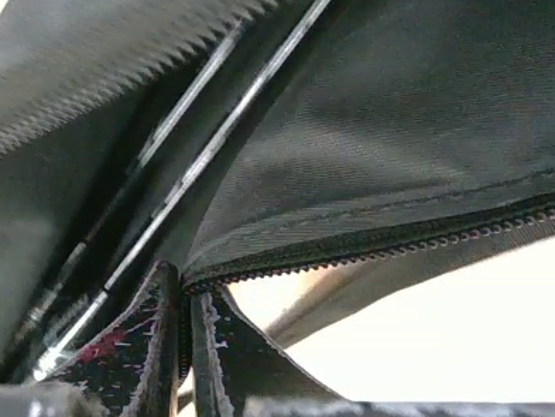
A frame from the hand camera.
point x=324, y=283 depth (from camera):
8.8 inches.
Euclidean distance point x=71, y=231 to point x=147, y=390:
6.9 inches.
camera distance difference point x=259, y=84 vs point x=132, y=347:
5.3 inches.
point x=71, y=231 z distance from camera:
9.3 inches.
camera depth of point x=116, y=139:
9.2 inches.
